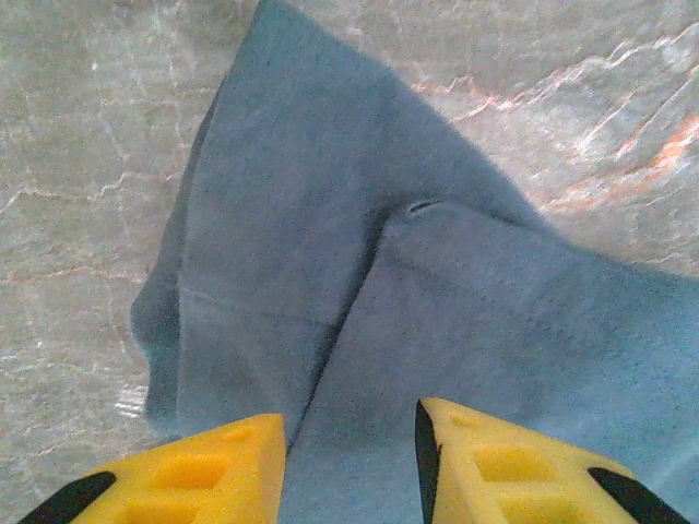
Question: point (378, 493) vs point (362, 123), which is further away
Answer: Point (378, 493)

Question: Calculate the distance from point (397, 483) to point (362, 123).
Answer: 11.9 cm

Question: What is the true 3D distance from point (203, 366) to point (307, 48)?
Answer: 9.7 cm

Question: I need to know which is nearer the camera, point (537, 76) or point (640, 269).
Answer: Point (537, 76)

